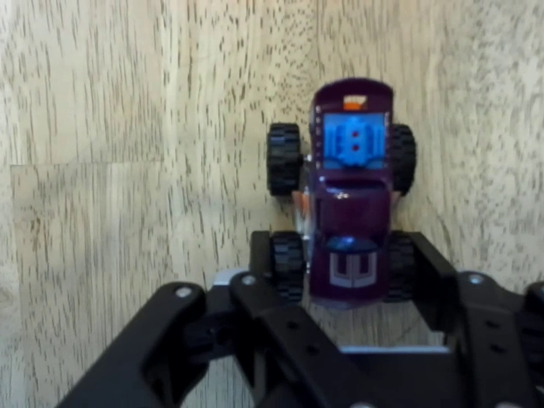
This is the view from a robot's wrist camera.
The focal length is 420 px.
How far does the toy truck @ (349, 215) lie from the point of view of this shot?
The toy truck @ (349, 215) sits about 12 centimeters away.
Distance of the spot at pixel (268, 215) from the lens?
17 centimeters from the camera.
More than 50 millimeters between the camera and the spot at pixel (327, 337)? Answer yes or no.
Yes
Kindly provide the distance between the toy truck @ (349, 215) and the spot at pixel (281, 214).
Roughly 5 centimeters in a straight line.
